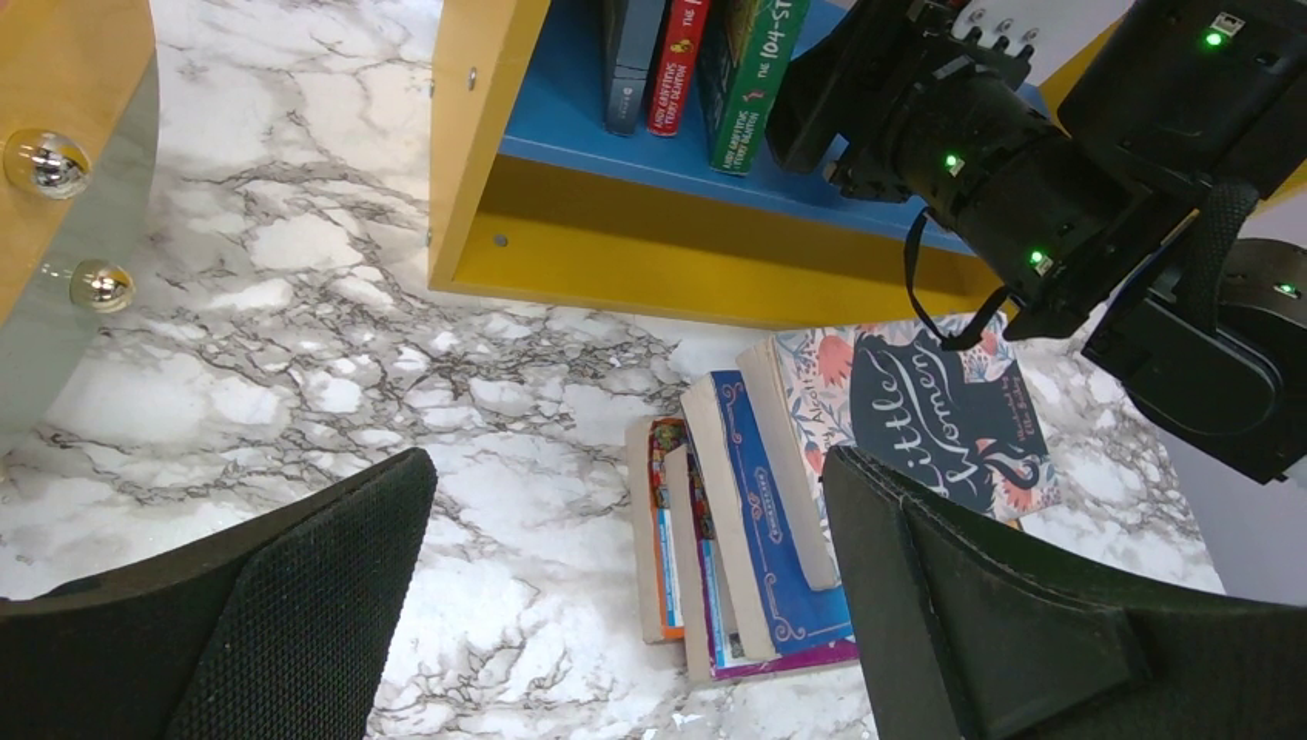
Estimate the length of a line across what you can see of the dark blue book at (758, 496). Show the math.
True size ≈ 14.4 cm
Endpoints: (724, 371), (801, 651)
Size in the image = √((801 − 724)² + (651 − 371)²) = 290 px
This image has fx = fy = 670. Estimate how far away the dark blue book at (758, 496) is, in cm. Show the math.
Distance from the camera = focal length × true size / size in the image = 670 × 14.4 / 290 = 33.3 cm
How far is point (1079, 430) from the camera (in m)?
0.662
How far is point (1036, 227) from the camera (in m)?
0.257
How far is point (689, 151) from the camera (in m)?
0.355
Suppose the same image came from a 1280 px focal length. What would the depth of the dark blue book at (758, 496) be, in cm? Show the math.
Distance from the camera = focal length × true size / size in the image = 1280 × 14.4 / 290 = 63.6 cm
